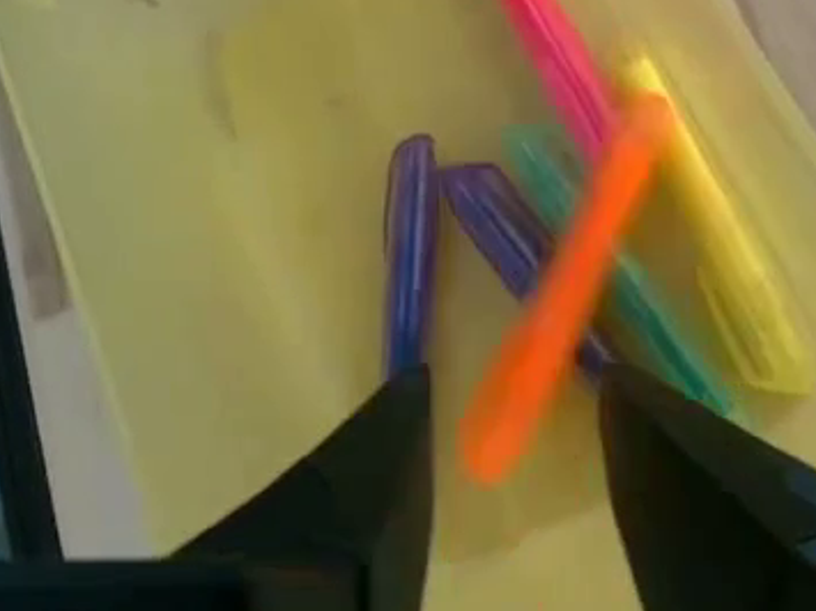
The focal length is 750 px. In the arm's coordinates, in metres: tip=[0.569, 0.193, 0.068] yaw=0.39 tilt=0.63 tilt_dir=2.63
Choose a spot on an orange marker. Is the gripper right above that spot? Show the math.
Orange marker: pixel (562, 285)
Where the gripper would land: (628, 388)
Offset right in the picture ≈ -0.007 m
Offset up in the picture ≈ 0.021 m
Picture right, in the arm's axes = (cos(yaw), sin(yaw)) = (cos(0.39), sin(0.39)) = (0.925, 0.380)
Picture up, in the arm's axes = (-sin(yaw), cos(yaw)) = (-0.380, 0.925)
Move = offset right × picture right + offset up × picture up = -0.007 × (0.925, 0.380) + 0.021 × (-0.380, 0.925) = (-0.014, 0.017) m
Target = tip + move = (0.569, 0.193) + (-0.014, 0.017) = (0.555, 0.210) m
Distance to move = √((-0.014)² + 0.017²) = 0.022 m
Lined up (within 0.02 m)? 0.022 ≥ 0.02, so no
